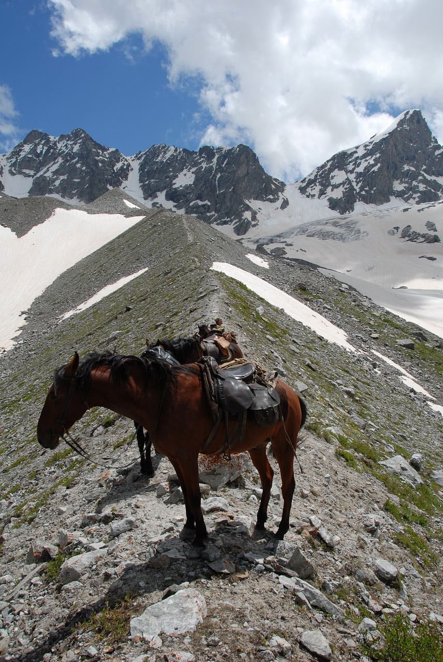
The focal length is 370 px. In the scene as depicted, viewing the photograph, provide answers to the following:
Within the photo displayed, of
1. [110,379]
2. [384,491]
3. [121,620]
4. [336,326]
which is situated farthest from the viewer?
[336,326]

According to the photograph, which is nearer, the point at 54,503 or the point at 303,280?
the point at 54,503

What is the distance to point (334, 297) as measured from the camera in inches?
1476

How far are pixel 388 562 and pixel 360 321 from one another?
2926cm

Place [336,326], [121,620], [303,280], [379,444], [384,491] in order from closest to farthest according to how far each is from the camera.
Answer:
[121,620] → [384,491] → [379,444] → [336,326] → [303,280]

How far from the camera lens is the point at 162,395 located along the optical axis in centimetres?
502

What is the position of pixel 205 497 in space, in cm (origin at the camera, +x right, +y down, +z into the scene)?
(-29, 294, 656)

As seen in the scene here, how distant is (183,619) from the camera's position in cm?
398

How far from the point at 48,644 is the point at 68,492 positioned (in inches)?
167

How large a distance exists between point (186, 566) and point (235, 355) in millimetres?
4770

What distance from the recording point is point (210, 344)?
8.41 metres

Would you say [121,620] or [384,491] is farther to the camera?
[384,491]

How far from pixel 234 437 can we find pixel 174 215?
42.7m

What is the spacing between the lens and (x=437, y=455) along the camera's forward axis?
46.8 ft

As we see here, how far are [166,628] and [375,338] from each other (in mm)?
30415

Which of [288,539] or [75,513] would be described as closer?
[288,539]

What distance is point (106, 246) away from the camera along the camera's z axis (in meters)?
47.1

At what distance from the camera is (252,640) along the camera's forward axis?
3.89m

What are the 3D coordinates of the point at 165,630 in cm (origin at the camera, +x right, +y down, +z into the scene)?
(-58, 311, 386)

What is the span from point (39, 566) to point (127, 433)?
174 inches

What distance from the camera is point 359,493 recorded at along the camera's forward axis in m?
8.35

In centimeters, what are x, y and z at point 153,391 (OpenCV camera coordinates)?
(-93, 83, 510)

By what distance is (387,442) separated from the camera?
42.1 feet
